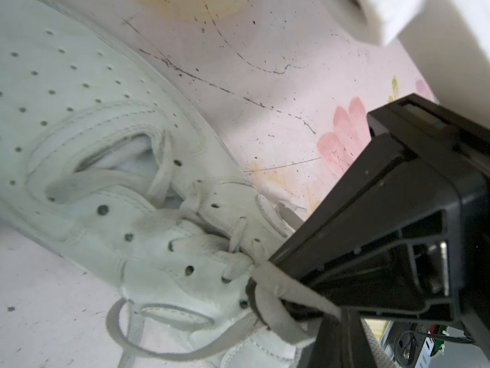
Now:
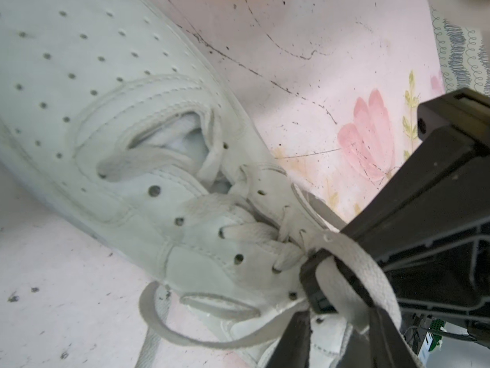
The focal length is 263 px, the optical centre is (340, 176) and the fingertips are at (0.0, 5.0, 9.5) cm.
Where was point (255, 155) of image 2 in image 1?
[216, 170]
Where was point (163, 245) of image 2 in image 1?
[116, 260]
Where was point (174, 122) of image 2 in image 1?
[124, 144]
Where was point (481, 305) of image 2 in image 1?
[427, 309]
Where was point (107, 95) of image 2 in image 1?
[57, 125]
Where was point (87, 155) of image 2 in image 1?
[37, 181]
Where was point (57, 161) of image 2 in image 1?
[10, 188]
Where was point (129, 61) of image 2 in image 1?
[79, 92]
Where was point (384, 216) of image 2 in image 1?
[320, 225]
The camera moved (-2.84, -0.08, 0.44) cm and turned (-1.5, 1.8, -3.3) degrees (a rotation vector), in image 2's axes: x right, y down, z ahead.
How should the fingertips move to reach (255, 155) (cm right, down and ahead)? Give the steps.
In image 1: (216, 170)
Lens distortion: small
With the camera's turn undone = (216, 170) rotated by (1.5, -1.8, 3.3) degrees = (206, 155)
Shift in x = 206 − 255 = -49 px
Pixels from centre = 206 − 340 = -134 px
Depth = (focal length × move right − pixels from centre × move ahead) / shift = (263 × (-2.84) − (-134) × 0.44) / (-49) = (-746.92 − (-58.96)) / (-49) = -687.96 / (-49) = 14.0 cm
Right of the camera = (x − centre x) × depth / focal length = (255 − 340) × 14.0 / 263 = -4.5 cm
Down from the camera = (y − centre y) × depth / focal length = (155 − 176) × 14.0 / 263 = -1.1 cm
Offset = (right, down, depth) − fingertips = (-4.5, -1.1, 14.0) − (0.0, 5.0, 9.5) = (-4.5, -6.1, 4.5) cm
If I closed now, would that point be between the fingertips? no
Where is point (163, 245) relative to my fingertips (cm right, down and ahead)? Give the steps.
In image 1: (116, 260)
Lens distortion: small
With the camera's turn undone = (116, 260) rotated by (1.5, -1.8, 3.3) degrees = (99, 241)
Shift in x = 99 − 163 = -64 px
Pixels from centre = 99 − 340 = -241 px
Depth = (focal length × move right − pixels from centre × move ahead) / shift = (263 × (-2.84) − (-241) × 0.44) / (-64) = (-746.92 − (-106.04)) / (-64) = -640.88 / (-64) = 10.0 cm
Right of the camera = (x − centre x) × depth / focal length = (163 − 340) × 10.0 / 263 = -6.7 cm
Down from the camera = (y − centre y) × depth / focal length = (245 − 176) × 10.0 / 263 = 2.6 cm
Offset = (right, down, depth) − fingertips = (-6.7, 2.6, 10.0) − (0.0, 5.0, 9.5) = (-6.7, -2.4, 0.5) cm
If I closed now, would that point be between the fingertips? no
